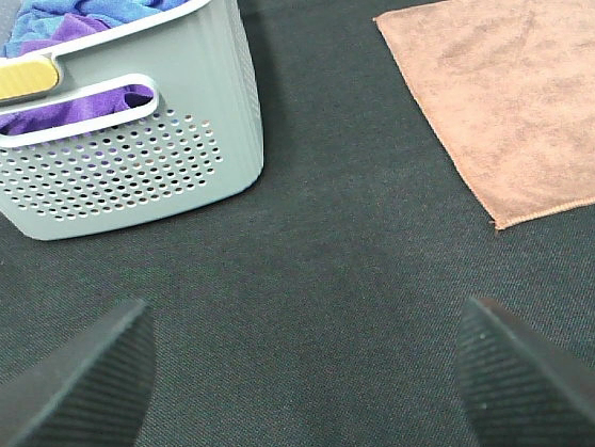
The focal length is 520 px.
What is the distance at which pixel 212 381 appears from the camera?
1.233ft

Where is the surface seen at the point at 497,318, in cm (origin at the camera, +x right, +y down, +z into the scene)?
(4.0, 1.9, 10.5)

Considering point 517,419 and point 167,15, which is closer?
point 517,419

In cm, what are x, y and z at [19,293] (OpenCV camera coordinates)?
(-23.0, 5.8, 44.8)

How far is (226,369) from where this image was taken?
0.380m

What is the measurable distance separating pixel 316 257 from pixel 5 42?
0.389 metres

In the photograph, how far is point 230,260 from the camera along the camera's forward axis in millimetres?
436

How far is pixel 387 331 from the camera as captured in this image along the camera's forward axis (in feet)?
1.243

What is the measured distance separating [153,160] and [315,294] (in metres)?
0.164

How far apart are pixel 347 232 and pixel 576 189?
18.9 centimetres

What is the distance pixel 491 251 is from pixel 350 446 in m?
0.179

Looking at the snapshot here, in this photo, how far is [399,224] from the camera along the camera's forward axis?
43.3 centimetres

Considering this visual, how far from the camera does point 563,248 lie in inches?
15.68

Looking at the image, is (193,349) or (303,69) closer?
(193,349)

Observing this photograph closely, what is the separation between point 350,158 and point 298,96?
0.360ft

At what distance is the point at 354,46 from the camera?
0.591 meters

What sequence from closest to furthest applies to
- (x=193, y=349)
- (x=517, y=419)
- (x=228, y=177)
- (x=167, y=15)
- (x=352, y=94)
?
1. (x=517, y=419)
2. (x=167, y=15)
3. (x=193, y=349)
4. (x=228, y=177)
5. (x=352, y=94)

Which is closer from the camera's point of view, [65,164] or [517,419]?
[517,419]

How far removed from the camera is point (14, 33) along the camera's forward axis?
51.9 centimetres

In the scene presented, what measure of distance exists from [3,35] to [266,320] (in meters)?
0.401

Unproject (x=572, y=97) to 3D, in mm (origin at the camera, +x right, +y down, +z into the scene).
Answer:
(258, -118, 491)

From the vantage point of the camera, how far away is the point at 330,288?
1.334ft

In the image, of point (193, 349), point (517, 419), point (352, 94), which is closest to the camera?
point (517, 419)
